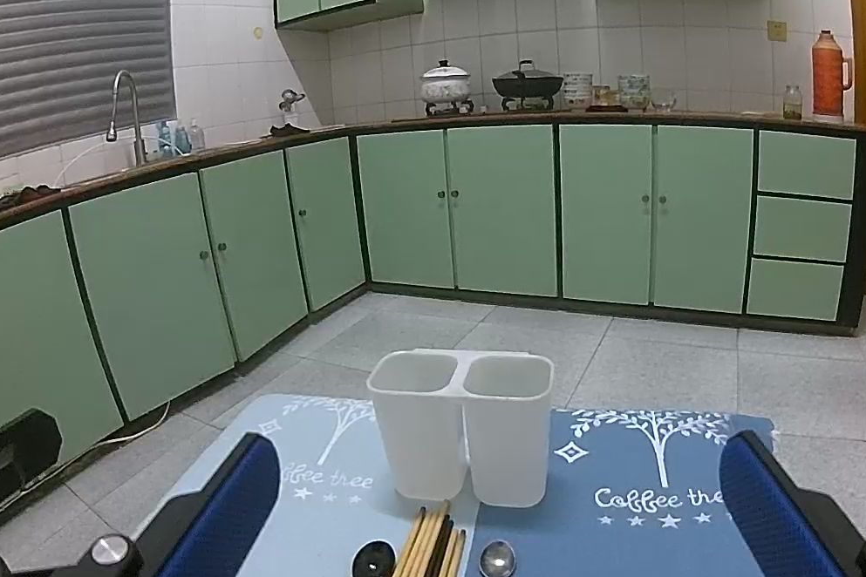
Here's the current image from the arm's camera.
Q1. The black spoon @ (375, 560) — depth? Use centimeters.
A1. 38.0 centimeters.

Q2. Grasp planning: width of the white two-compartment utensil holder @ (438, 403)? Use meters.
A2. 0.142 meters.

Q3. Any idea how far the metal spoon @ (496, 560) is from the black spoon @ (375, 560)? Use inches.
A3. 3.8 inches.

